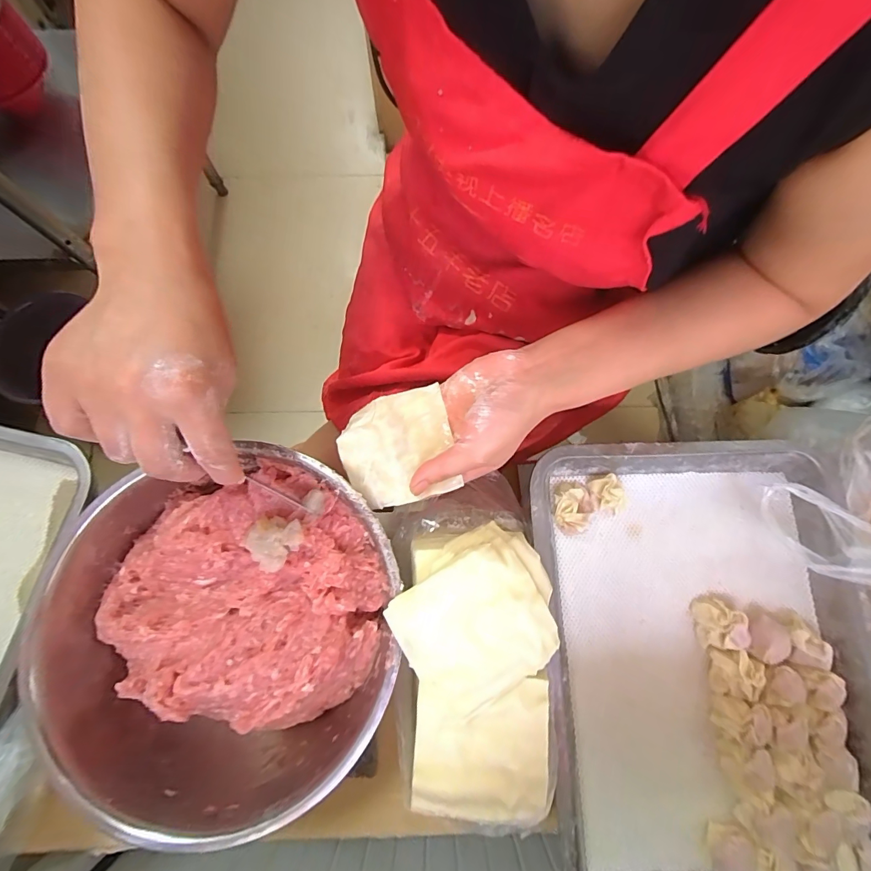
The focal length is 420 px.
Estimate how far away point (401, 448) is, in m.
0.310
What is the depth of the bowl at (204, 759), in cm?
31.1
